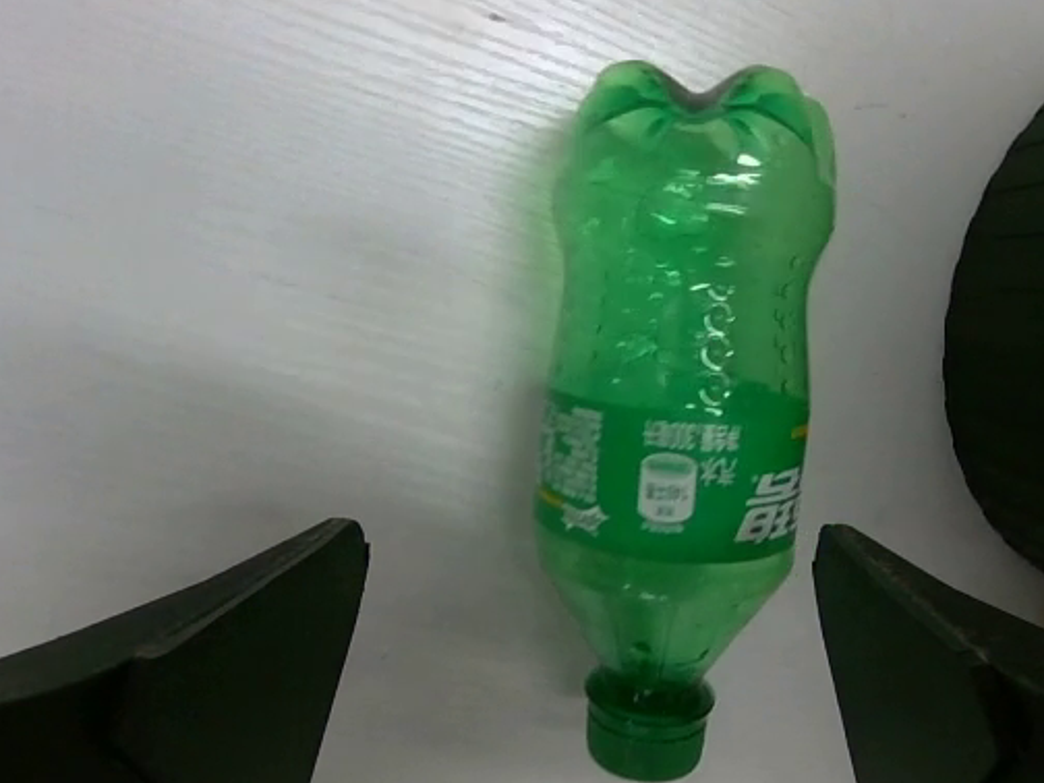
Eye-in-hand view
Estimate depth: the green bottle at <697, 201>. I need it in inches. About 6.1 inches.
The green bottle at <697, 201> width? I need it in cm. roughly 5.5 centimetres
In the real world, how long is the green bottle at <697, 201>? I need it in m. Estimated 0.150 metres.
